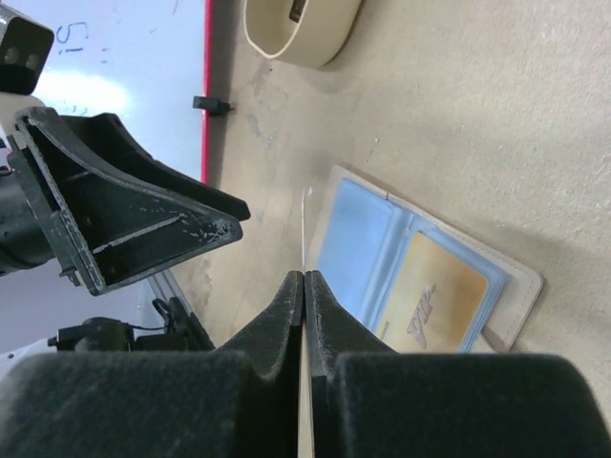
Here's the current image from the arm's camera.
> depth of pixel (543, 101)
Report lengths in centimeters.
17.8 cm
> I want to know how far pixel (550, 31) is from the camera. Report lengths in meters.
0.177 m
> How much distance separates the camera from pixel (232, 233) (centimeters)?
23.6 cm
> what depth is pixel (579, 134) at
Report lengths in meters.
0.166 m
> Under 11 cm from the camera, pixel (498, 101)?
no
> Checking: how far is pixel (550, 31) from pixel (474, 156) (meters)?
0.060 m
